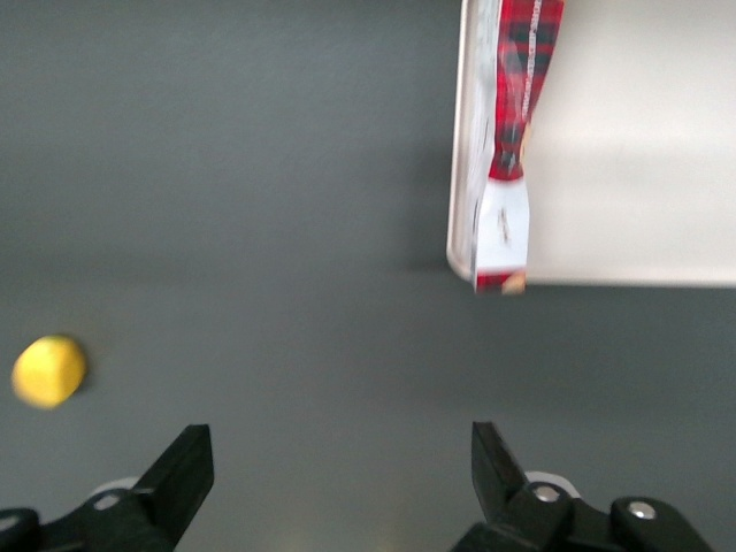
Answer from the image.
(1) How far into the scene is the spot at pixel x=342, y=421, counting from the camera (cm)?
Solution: 49.7 cm
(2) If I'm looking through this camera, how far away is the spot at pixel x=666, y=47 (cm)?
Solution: 34.0 cm
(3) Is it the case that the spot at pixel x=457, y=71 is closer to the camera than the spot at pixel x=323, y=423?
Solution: yes
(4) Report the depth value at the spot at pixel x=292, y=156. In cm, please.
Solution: 38.9 cm
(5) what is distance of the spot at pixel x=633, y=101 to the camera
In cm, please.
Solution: 35.2 cm
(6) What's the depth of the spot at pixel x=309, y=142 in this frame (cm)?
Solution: 38.3 cm
